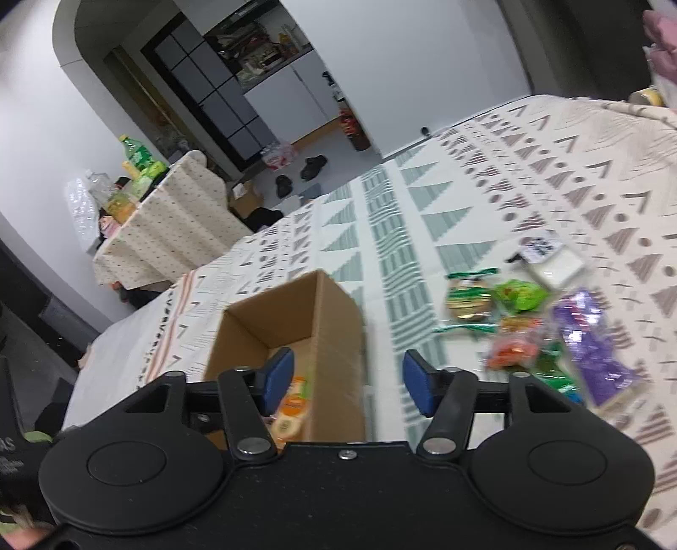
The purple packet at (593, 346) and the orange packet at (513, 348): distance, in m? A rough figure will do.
0.07 m.
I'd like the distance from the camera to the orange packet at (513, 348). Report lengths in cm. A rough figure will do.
22 cm.
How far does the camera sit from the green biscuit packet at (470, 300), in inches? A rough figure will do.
12 in.
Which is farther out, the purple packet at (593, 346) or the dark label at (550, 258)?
The dark label.
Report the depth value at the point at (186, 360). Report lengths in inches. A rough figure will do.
22 in.
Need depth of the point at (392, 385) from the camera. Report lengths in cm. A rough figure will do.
30 cm.
